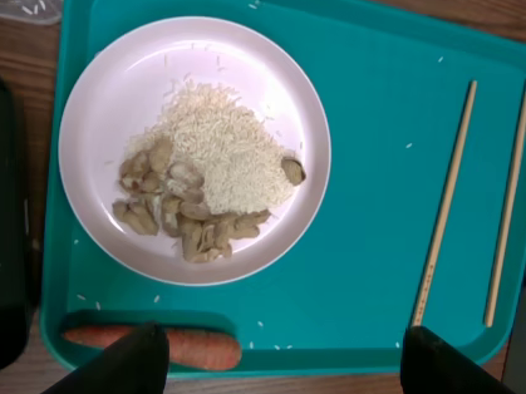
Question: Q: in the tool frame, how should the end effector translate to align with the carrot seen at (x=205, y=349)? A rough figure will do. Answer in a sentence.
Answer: Move the gripper 2 in left and 6 in down.

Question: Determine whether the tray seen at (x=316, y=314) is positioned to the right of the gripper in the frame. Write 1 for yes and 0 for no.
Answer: 1

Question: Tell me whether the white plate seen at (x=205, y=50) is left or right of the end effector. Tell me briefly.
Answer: My answer: left.

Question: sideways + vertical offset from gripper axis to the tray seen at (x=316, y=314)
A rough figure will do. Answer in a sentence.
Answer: The in-plane displacement from the gripper axis to the tray seen at (x=316, y=314) amounts to 1 in right and 7 in down.

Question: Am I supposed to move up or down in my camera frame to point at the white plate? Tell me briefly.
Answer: Up from the camera's view.

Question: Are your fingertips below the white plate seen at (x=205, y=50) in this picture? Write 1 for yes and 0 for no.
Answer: 1.

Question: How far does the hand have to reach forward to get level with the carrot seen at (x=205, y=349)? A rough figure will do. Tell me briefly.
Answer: Approx. 6 in.

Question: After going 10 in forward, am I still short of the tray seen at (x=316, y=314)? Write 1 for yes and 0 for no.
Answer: 0

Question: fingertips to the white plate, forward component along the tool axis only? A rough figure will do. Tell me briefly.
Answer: 9 in in the pointing direction.

